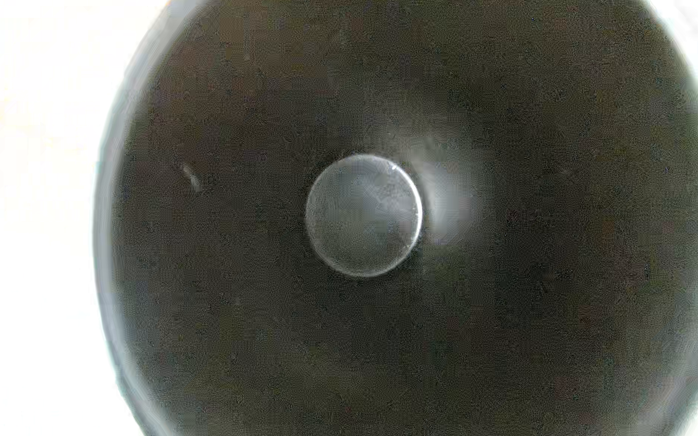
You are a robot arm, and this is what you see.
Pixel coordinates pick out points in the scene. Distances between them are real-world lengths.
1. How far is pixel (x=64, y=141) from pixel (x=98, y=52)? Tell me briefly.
approx 0.050 m
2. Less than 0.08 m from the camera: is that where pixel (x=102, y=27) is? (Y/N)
N
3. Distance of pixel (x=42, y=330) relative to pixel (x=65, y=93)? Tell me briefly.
Best guess: 0.128 m.
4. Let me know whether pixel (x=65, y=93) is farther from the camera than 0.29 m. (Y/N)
N
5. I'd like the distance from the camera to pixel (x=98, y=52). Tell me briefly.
Somewhere near 0.134 m.
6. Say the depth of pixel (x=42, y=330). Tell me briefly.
It's about 0.141 m away.
